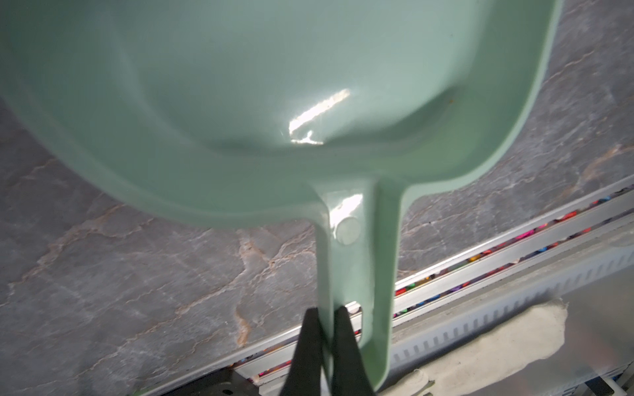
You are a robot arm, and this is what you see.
How far away does the spot at pixel (309, 60) sit from the point where this was shot?
roughly 2.9 inches
For this image, determine the depth of the spot at pixel (522, 117).
roughly 3.1 inches
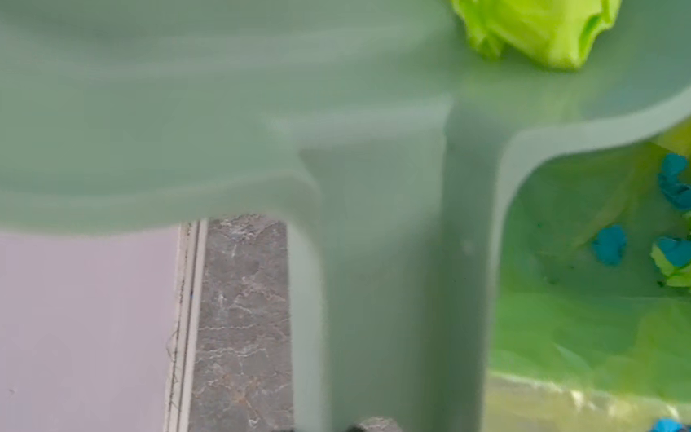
How far away does the spot at pixel (666, 395) sit from the point where this was shot?
roughly 5.1 inches
For this image, determine the depth of the spot at pixel (55, 420).
roughly 18.5 inches
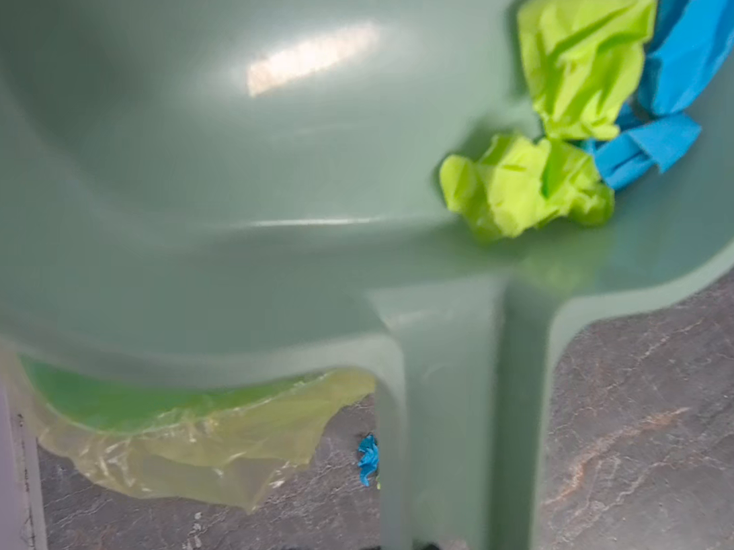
How far away does the spot at pixel (375, 8) sit from the point where this was shot?
roughly 3.2 inches
For this image, determine the depth of the spot at pixel (673, 64).
roughly 3.6 inches
